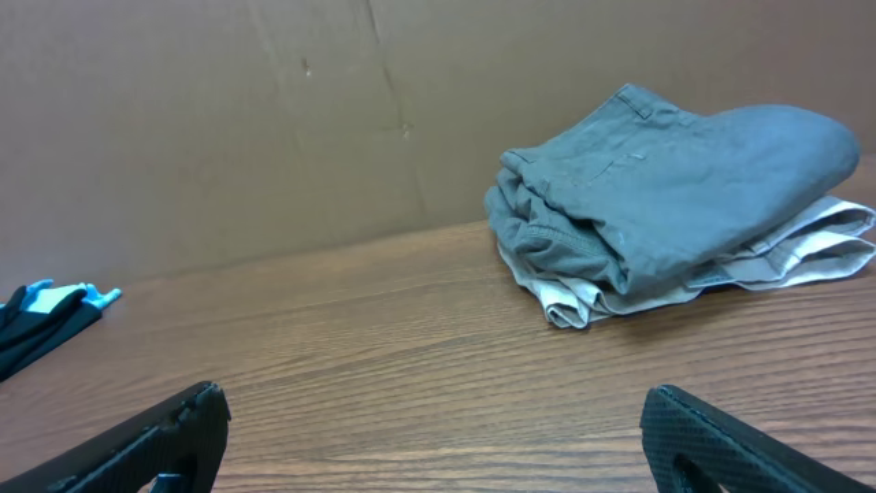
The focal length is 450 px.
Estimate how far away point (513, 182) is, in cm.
50.3
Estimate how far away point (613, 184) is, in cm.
41.3
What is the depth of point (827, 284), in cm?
36.2
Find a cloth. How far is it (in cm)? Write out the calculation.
Position in the image: (643, 193)
Edges: (515, 254), (795, 106)
Apparent size = sqrt((795 - 515)**2 + (254 - 106)**2) = 317 px
Physical size ~ 28.6 cm
Depth = focal length * physical size / apparent size = 450 * 28.6 / 317 = 40.6 cm
